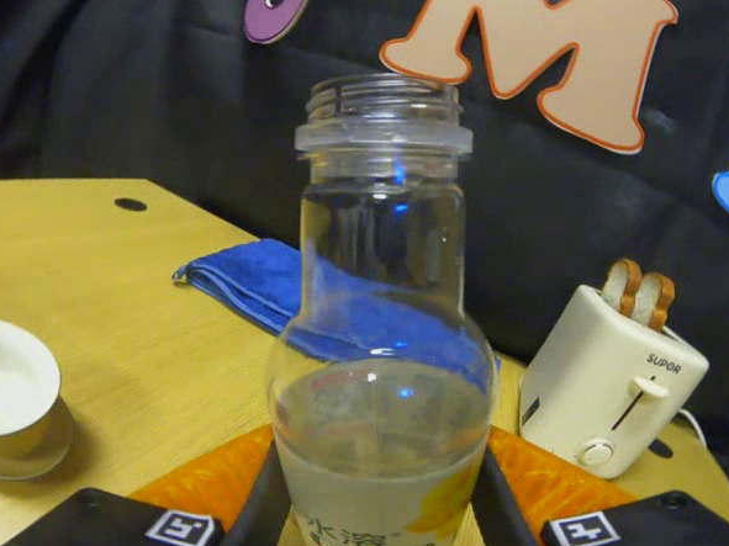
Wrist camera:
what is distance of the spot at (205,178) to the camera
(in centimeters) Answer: Depth: 64.1 cm.
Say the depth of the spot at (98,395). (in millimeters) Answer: 215 mm.
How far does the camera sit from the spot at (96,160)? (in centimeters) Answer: The camera is 63.1 cm from the spot at (96,160).
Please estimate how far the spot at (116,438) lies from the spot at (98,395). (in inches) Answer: Around 1.7 in.
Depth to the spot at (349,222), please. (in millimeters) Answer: The spot at (349,222) sits about 79 mm away.
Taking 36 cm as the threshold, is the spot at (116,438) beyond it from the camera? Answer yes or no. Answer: No
